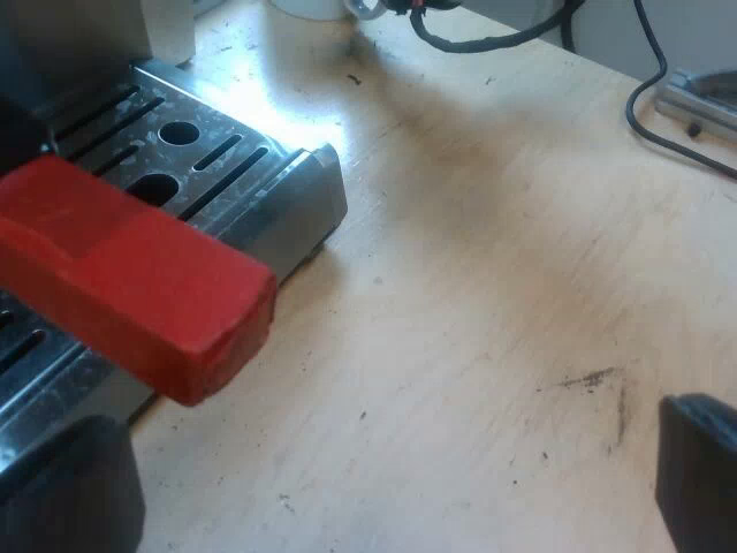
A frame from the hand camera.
[request] How far is the point at [128, 477] from where the picture was taken? (in centimetres) Just the number.
[reply] 11.8
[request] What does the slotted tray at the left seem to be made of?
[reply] Shiny metal
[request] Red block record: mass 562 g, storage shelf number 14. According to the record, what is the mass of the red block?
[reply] The red block's mass is 562 g.
[request] How far away from the viewer does the wooden table located at [495, 288] sit? (in centimetres) Just the number.
[reply] 38.3
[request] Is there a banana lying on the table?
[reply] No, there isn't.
[request] Can you tell me whether the point at [326, 499] or the point at [618, 44] is closer to the camera?
[reply] point at [326, 499]
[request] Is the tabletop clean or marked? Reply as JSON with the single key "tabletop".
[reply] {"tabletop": "marked"}
[request] Looking at this photo, what's the depth of the spot located at [697, 97]? (in centimetres) Just the number.
[reply] 51.1
